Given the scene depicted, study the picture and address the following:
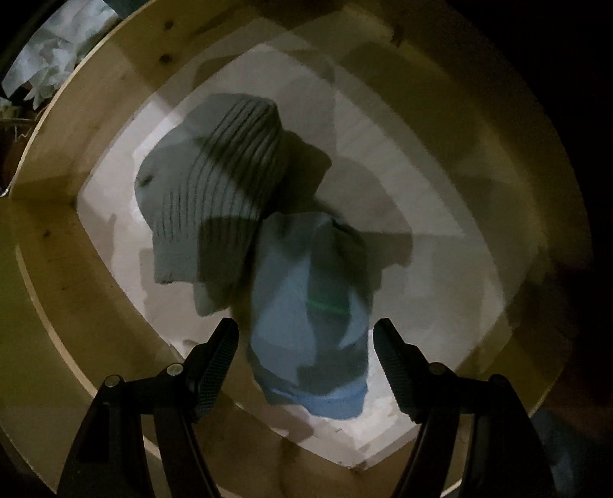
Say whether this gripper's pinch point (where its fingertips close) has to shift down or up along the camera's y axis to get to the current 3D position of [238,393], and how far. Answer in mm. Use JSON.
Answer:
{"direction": "down", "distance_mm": 49}

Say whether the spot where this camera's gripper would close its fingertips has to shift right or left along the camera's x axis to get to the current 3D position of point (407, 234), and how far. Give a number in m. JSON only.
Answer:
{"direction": "right", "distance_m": 0.056}

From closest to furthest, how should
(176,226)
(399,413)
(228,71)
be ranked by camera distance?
(176,226), (228,71), (399,413)

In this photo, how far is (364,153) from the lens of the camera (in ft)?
0.390

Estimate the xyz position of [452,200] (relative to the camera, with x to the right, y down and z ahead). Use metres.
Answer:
(0.091, -0.037, 0.124)

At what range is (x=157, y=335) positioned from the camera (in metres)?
0.119

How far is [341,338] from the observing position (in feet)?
0.261

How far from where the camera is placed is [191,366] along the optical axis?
0.230 feet

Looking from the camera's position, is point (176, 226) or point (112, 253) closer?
point (176, 226)

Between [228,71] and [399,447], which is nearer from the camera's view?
[228,71]

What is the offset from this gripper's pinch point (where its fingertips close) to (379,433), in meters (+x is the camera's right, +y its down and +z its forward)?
(0.055, 0.095, 0.008)

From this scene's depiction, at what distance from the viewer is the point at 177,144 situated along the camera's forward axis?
0.071 m

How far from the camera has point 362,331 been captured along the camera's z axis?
8.3 centimetres

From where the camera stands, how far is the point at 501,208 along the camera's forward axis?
12.6 centimetres

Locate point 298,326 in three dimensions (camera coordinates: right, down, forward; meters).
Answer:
(-0.002, 0.023, 0.079)

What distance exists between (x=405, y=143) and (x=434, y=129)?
1.10 inches

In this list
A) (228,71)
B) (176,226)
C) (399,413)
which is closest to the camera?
(176,226)

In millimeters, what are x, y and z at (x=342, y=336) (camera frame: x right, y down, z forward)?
(13, 27, 80)

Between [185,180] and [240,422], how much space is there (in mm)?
138

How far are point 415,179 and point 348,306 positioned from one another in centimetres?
9.0

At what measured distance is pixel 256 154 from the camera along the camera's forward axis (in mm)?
82

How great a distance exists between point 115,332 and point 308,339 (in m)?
0.104

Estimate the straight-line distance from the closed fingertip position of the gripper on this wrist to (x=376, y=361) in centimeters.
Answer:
5.0

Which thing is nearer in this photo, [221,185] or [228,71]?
[221,185]

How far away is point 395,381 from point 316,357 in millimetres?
33

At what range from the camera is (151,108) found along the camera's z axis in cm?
10.8

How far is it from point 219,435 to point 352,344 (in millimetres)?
96
